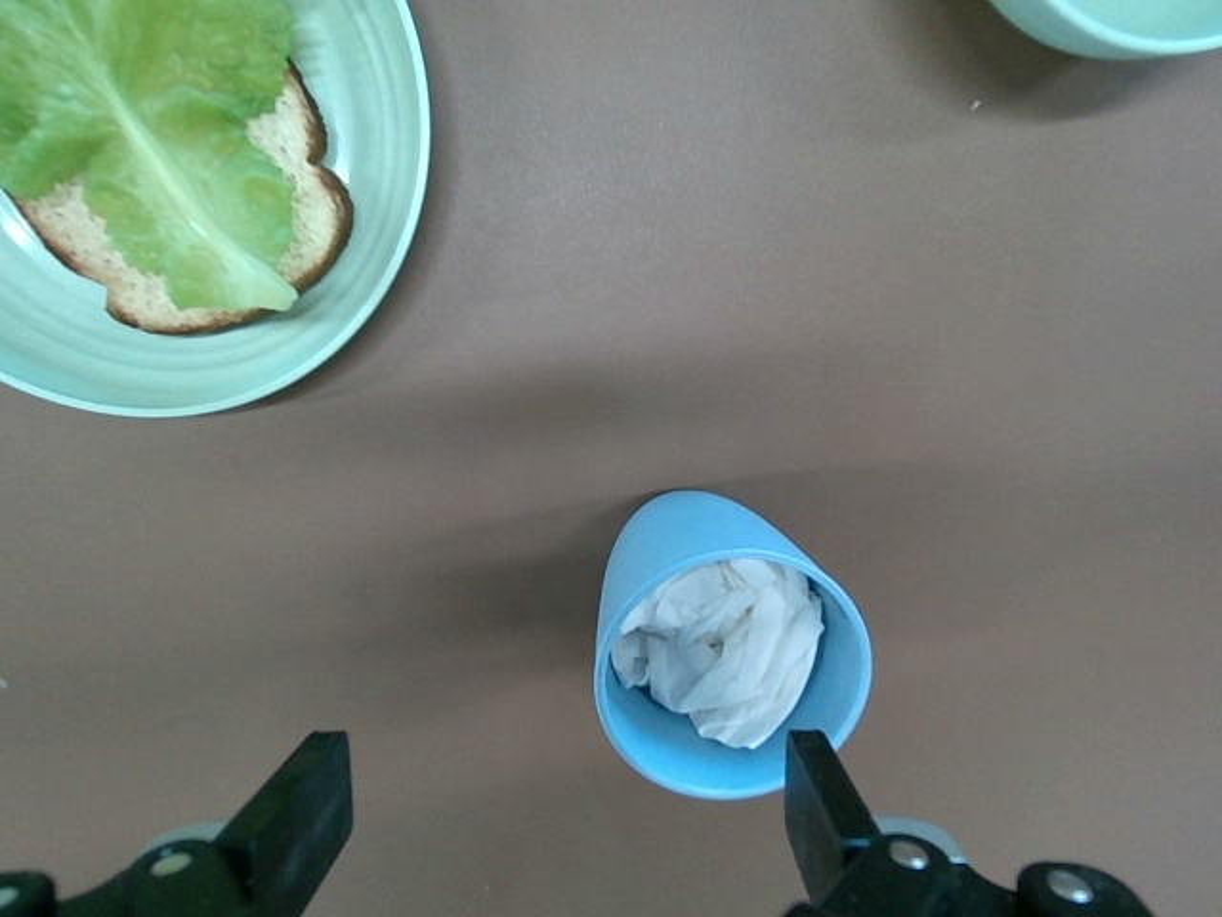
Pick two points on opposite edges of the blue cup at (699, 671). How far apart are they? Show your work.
True size ≈ 7.8 cm
Edge pixels: (624, 757), (804, 554)
Size in the image = √((804 − 624)² + (757 − 554)²) = 271 px
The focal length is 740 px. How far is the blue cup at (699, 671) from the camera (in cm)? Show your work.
Depth = focal length × true size / size in the image = 740 × 7.8 / 271 = 21.3 cm
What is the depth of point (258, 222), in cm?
23.4
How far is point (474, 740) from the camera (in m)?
0.32
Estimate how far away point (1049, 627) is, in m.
0.33
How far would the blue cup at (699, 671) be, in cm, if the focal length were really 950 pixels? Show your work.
Depth = focal length × true size / size in the image = 950 × 7.8 / 271 = 27.3 cm
